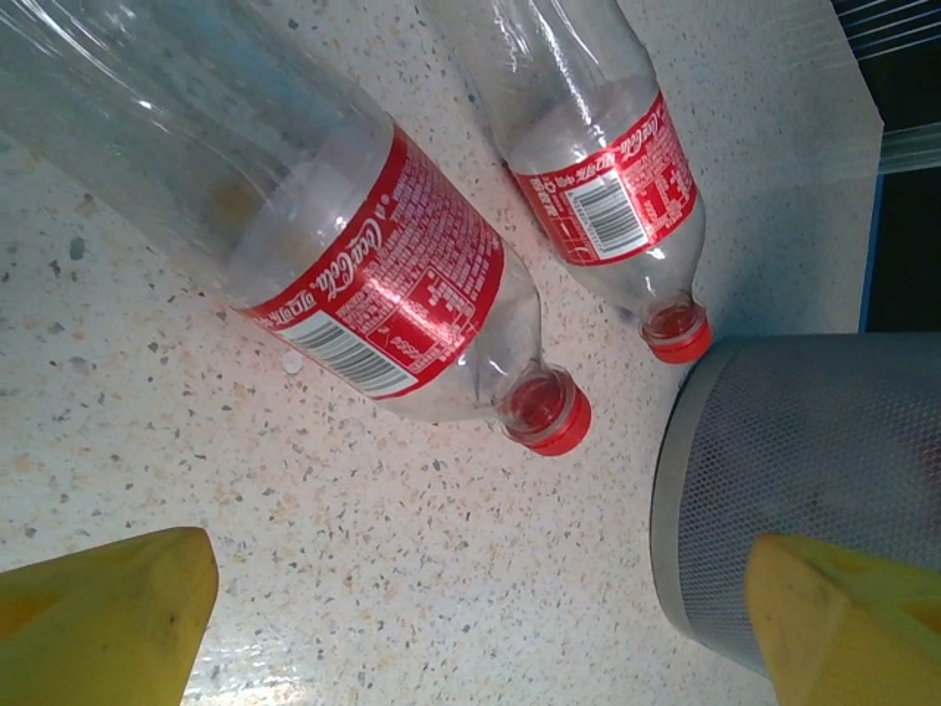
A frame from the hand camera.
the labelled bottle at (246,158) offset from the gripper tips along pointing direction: 5.5 cm.
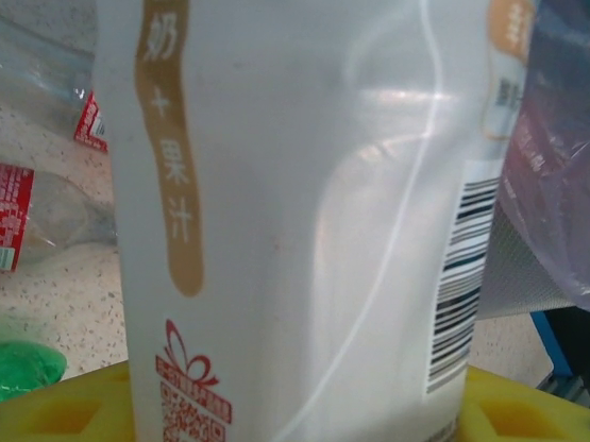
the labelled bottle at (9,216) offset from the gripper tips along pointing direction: 12.5 cm.
